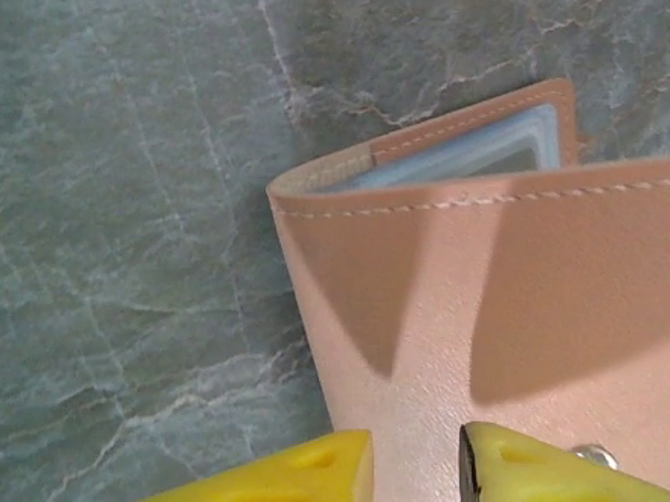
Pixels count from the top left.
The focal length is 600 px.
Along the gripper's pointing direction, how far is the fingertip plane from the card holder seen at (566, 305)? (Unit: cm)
Approx. 0.9 centimeters.
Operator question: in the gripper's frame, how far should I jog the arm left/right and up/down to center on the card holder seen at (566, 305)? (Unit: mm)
Right 23 millimeters, up 22 millimeters.
